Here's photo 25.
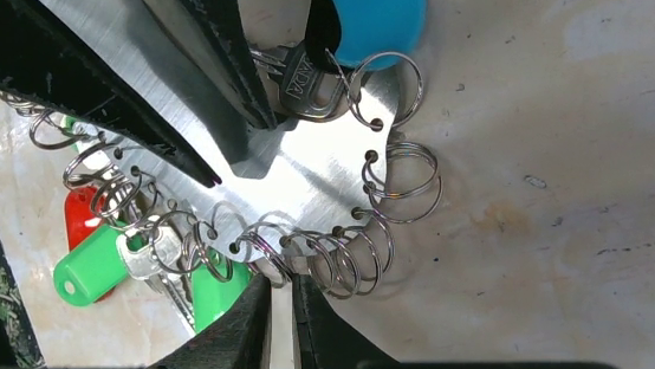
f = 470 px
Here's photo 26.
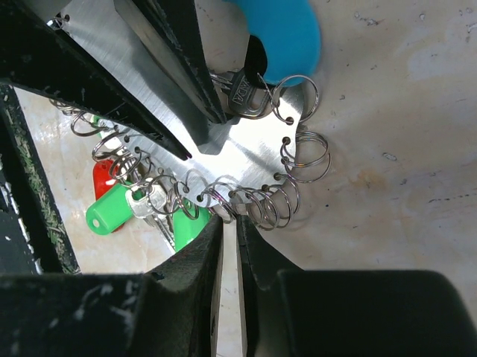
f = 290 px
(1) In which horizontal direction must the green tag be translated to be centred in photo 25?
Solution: Right
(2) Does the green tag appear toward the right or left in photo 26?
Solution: Left
